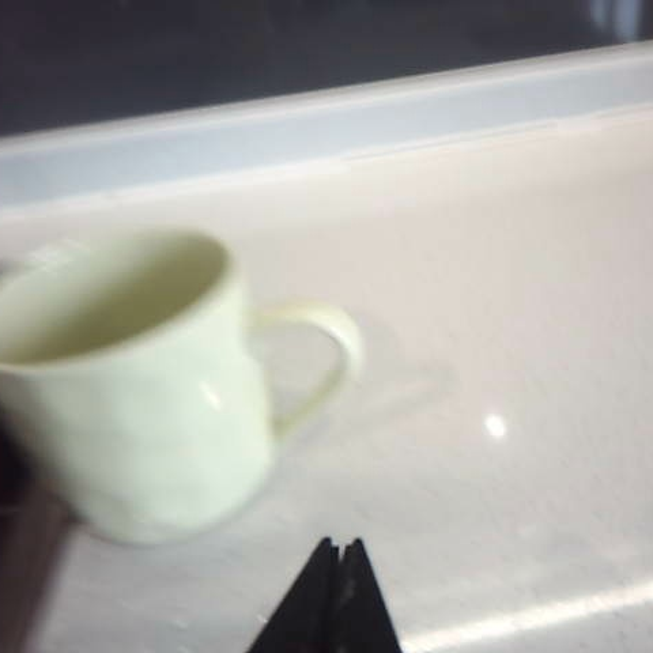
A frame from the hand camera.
How wide does the mug measure? Roughly is fine.
9 cm
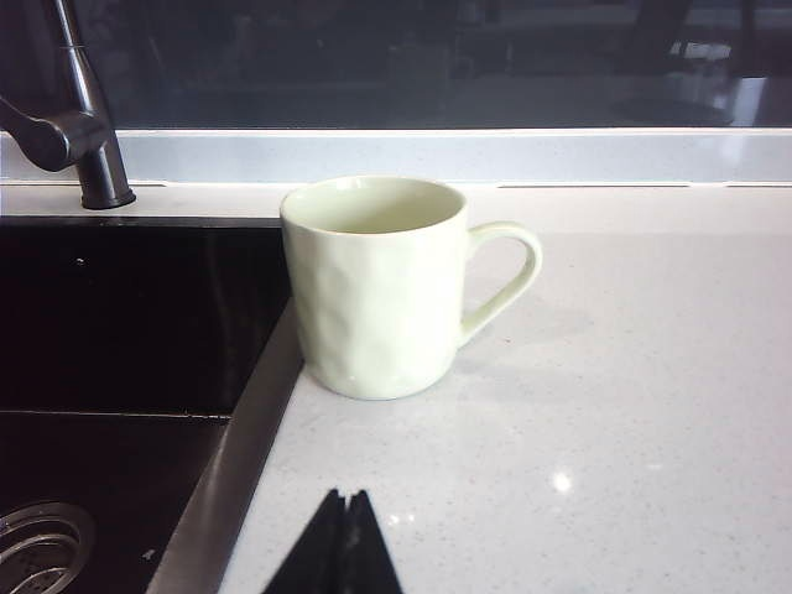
How wide does the pale cream mug measure? Roughly is fine.
12 cm
